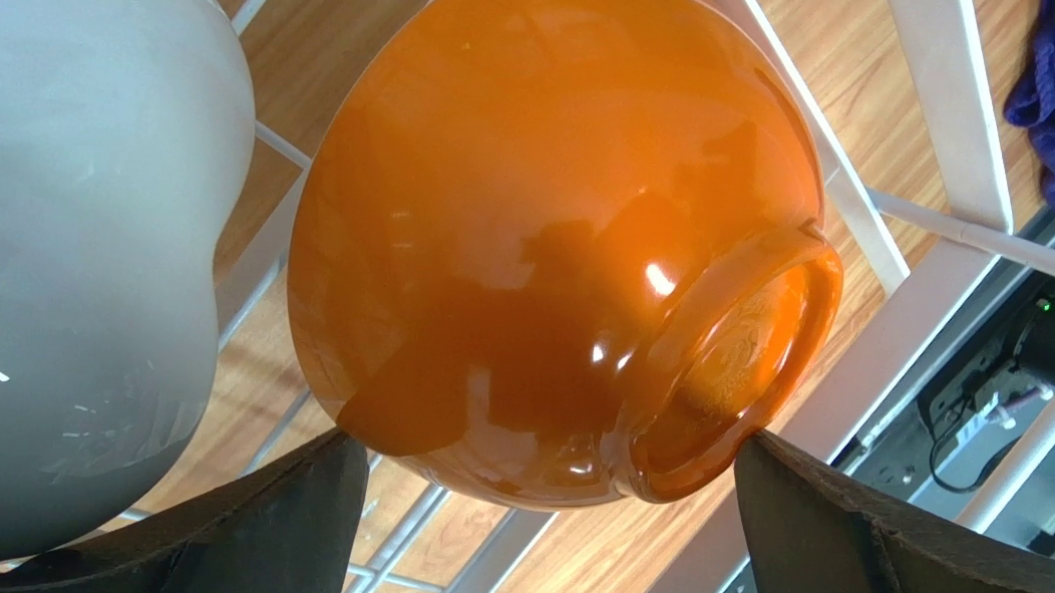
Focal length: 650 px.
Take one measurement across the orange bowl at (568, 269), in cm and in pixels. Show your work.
True size ≈ 9.0 cm
Opposite edges: (292, 248), (831, 248)
Size in pixels = 831 − 292 = 539 px
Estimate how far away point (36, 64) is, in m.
0.07
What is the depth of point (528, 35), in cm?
9.6
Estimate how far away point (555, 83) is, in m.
0.10
